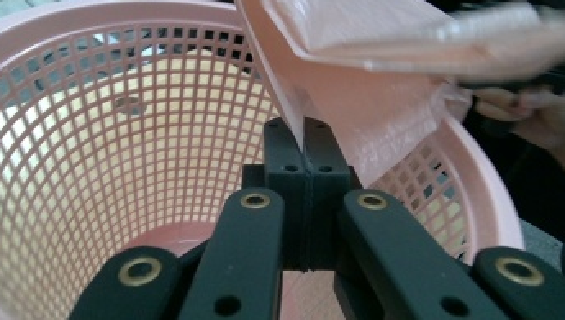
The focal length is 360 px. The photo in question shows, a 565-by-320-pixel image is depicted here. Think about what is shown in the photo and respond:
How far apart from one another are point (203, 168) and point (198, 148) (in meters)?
0.020

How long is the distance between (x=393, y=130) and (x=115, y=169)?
0.223m

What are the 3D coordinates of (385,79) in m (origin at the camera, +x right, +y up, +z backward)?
(0.047, 0.037, -0.163)

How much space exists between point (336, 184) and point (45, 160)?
0.204 metres

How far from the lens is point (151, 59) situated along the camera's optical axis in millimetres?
262

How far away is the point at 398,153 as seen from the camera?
165 mm

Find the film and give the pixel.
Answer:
[382,30]

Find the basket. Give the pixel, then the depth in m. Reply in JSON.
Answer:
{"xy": [46, 120], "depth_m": 0.218}

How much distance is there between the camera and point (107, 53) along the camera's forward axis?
23.3 centimetres

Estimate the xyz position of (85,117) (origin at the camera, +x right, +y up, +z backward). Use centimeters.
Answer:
(-13.9, 3.0, -24.4)

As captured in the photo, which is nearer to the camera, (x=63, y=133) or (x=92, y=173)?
(x=63, y=133)

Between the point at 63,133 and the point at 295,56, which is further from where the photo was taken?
the point at 63,133

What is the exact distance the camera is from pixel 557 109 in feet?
1.002

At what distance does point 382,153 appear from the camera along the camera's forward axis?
16.3cm

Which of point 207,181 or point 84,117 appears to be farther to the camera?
point 207,181

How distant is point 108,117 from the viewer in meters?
0.260

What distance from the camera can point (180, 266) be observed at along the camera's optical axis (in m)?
0.064

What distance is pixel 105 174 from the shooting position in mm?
283

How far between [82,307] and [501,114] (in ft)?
1.189
